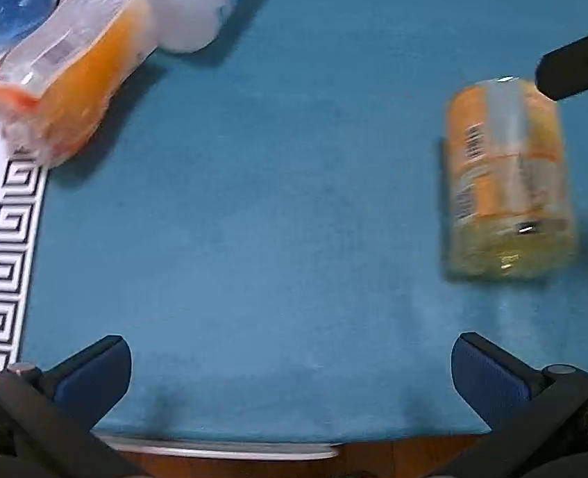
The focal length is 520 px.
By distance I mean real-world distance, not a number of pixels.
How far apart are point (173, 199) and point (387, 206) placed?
105mm

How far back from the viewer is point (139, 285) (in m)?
0.23

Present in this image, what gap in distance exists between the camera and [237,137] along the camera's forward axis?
26.1 centimetres

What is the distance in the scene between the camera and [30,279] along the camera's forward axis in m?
0.23

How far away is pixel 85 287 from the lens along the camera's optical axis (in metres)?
0.23

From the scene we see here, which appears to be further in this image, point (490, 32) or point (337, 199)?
point (490, 32)

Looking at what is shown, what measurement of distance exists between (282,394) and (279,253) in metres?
0.07

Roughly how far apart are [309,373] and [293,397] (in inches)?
0.50

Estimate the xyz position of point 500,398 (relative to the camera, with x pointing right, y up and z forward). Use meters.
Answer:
(0.050, -0.039, 0.115)

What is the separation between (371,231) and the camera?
25.0cm

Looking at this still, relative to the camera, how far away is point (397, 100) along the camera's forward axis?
278 mm

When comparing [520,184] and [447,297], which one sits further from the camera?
[447,297]

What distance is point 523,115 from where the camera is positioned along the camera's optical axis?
20.9 centimetres

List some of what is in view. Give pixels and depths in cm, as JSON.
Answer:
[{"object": "teal cloth", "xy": [301, 130], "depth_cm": 26.6}, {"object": "cup", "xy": [508, 185], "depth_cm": 20.4}]

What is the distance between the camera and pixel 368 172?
0.26m

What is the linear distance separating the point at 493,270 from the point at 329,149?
103 mm

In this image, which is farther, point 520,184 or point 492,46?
point 492,46

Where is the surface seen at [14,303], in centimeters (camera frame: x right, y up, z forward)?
(-13.3, -3.1, 22.0)
